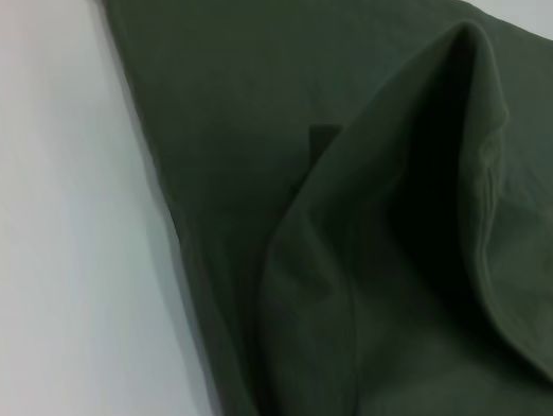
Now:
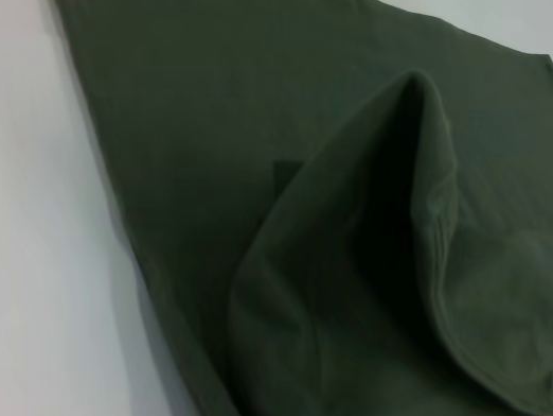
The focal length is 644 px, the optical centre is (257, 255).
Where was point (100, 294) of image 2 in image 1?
[138, 254]
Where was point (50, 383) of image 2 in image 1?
[91, 336]
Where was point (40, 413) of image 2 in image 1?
[83, 364]
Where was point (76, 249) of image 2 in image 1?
[115, 210]
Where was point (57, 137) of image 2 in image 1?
[95, 101]
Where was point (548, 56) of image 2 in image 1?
out of view
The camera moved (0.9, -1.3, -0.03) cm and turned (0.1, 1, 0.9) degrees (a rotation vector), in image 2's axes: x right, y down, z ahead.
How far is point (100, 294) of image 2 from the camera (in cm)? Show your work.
Match in image 1: (138, 254)
Lens distortion: small
Corrected for the turn = (138, 254) rotated by (-0.1, -1, -0.9) degrees = (126, 257)
Disparity in y = 257 − 294 = -37 px
Pixels from centre = 257 − 255 = 2 px
Depth = (focal length × move down − pixels from centre × move ahead) / disparity = (644 × (-1.3) − 2 × (-0.03)) / (-37) = (-837.2 − (-0.06)) / (-37) = -837.14 / (-37) = 22.6 cm
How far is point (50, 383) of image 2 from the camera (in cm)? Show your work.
Match in image 1: (91, 336)
Lens distortion: small
Corrected for the turn = (91, 336) rotated by (-0.1, -1, -0.9) degrees = (80, 340)
Disparity in y = 340 − 383 = -43 px
Pixels from centre = 340 − 255 = 85 px
Depth = (focal length × move down − pixels from centre × move ahead) / disparity = (644 × (-1.3) − 85 × (-0.03)) / (-43) = (-837.2 − (-2.55)) / (-43) = -834.65 / (-43) = 19.4 cm
